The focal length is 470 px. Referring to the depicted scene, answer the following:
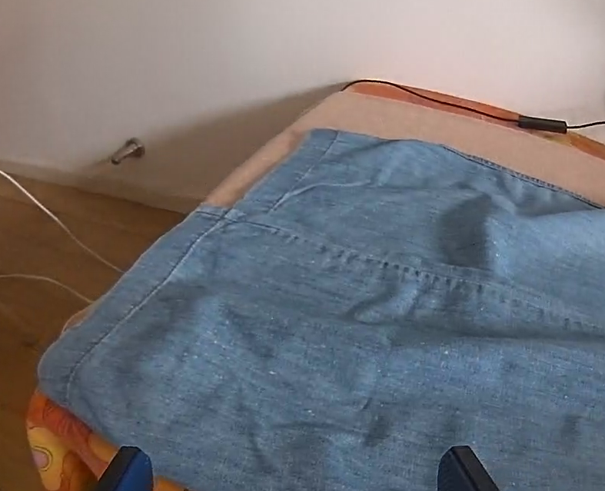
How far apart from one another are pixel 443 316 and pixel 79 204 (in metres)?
0.988

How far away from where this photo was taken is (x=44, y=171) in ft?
3.661

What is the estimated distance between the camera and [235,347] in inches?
9.36

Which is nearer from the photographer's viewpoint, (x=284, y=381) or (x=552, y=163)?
(x=284, y=381)

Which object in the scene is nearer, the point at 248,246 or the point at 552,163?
the point at 248,246

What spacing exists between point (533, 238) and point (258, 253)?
20.4cm

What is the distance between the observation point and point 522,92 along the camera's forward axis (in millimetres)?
610

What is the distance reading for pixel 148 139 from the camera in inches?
36.83

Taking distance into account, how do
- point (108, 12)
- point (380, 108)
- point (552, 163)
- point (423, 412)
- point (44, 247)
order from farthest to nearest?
point (44, 247)
point (108, 12)
point (380, 108)
point (552, 163)
point (423, 412)

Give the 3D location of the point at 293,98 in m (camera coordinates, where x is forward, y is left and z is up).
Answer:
(0.768, 0.015, 0.249)

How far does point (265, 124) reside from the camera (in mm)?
817

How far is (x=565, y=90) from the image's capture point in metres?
0.578

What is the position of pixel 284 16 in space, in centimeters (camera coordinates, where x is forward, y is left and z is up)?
(68.7, 2.7, 36.8)

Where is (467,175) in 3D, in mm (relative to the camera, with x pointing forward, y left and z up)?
(424, -154, 70)

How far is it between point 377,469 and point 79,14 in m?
0.983

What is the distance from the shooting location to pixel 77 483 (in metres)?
0.268

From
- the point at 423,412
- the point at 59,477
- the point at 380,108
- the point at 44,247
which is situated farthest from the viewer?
the point at 44,247

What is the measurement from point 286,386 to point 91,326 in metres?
0.121

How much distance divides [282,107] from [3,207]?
781mm

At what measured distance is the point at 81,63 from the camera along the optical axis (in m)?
0.880

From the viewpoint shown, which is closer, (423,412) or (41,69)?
(423,412)

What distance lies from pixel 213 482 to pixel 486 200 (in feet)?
0.954

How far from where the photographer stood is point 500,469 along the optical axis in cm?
18.8
